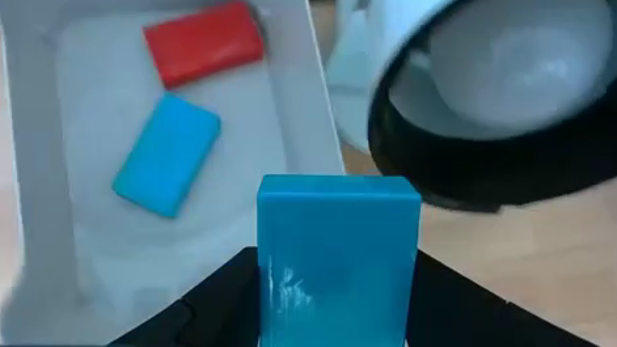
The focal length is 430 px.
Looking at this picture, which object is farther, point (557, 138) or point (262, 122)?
point (262, 122)

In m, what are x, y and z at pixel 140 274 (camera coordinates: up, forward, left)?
(-0.055, 0.226, 0.092)

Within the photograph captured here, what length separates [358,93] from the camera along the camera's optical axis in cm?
25.0

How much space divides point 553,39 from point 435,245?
15.7 centimetres

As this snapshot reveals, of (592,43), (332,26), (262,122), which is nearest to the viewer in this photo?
(592,43)

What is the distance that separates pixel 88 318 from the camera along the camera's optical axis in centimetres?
20.4

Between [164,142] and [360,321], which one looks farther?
[164,142]

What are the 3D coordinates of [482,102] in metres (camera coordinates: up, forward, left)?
(0.026, 0.163, -0.065)

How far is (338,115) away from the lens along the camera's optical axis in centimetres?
25.6

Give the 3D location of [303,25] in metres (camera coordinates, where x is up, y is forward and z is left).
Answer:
(0.069, 0.201, 0.003)

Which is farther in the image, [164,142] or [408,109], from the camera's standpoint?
[164,142]

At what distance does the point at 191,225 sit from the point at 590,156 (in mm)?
192

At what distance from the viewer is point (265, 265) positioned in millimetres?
85

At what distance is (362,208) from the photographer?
8.5 centimetres

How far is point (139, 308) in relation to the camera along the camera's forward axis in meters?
0.220

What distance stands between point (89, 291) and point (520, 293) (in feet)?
0.858

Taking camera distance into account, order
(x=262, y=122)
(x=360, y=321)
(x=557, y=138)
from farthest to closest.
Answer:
(x=262, y=122) → (x=557, y=138) → (x=360, y=321)

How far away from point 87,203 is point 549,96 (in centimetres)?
22.3

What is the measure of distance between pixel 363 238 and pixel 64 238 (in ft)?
0.601

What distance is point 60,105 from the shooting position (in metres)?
0.226

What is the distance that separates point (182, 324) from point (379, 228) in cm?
4.2

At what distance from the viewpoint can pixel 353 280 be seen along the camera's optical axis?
0.087 meters

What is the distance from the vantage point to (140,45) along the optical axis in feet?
0.820
